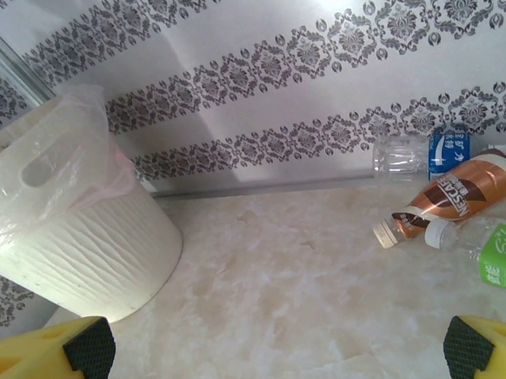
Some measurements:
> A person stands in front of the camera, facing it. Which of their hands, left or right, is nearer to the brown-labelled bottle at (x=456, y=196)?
left
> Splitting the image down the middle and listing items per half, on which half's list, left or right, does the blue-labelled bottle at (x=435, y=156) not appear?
left
